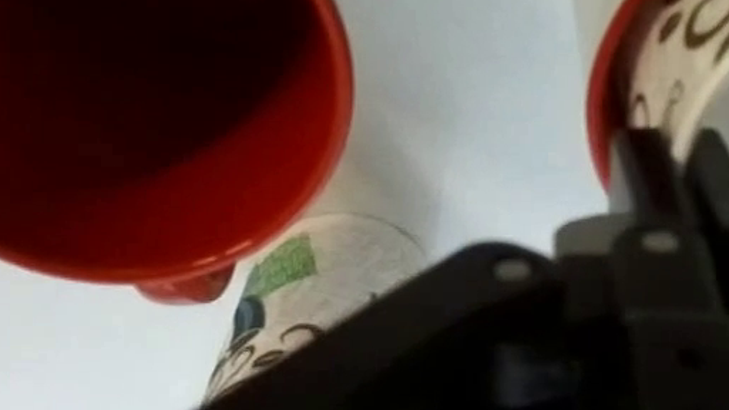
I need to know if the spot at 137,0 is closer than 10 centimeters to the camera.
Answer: nope
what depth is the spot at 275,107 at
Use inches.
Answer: 9.0 inches
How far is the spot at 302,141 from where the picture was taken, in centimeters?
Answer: 20.5 centimeters
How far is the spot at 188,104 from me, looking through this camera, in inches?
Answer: 9.9 inches
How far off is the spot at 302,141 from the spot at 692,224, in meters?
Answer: 0.090 meters
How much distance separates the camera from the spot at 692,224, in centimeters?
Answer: 13.5 centimeters
